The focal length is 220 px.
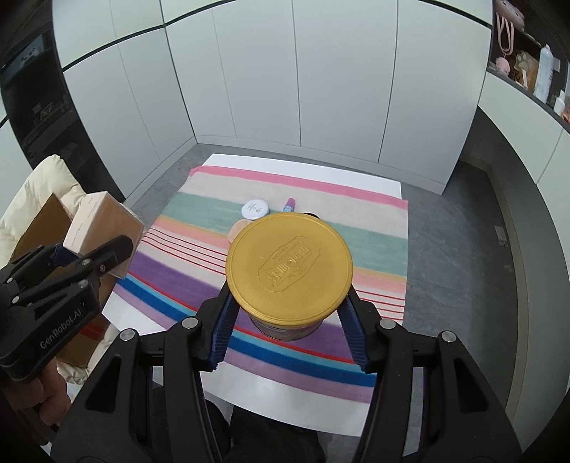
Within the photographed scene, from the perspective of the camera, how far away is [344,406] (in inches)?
8.79

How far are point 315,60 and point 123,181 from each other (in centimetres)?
131.1

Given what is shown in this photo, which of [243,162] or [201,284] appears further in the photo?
[243,162]

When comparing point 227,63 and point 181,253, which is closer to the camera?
point 181,253

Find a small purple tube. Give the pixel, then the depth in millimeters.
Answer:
(288, 204), 453 millimeters

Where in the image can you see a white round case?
[254, 208]

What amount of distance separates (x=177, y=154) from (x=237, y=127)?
529mm

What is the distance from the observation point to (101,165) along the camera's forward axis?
90.9 centimetres

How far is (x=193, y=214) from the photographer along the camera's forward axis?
47.2 cm

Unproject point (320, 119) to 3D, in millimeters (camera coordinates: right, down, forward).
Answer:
(193, -570, 1092)

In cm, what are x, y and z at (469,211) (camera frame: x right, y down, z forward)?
(112.2, -7.6, 98.3)

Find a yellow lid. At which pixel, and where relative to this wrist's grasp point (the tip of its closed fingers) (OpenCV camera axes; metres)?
(288, 263), offset (0.000, -0.020, -0.037)

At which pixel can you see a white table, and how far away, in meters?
(386, 188), 0.481 meters

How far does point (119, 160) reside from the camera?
3.351 feet

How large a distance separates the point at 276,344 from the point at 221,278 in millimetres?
152

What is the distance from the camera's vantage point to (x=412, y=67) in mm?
657

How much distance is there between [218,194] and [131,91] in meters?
1.13

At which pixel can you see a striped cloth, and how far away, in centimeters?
(377, 245), 38.8 centimeters

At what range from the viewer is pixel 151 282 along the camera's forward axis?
1.211 ft

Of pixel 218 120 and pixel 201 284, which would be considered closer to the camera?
pixel 201 284

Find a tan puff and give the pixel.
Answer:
(236, 229)

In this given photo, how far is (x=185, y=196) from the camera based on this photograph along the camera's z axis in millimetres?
516

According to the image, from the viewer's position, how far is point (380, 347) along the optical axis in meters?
0.06
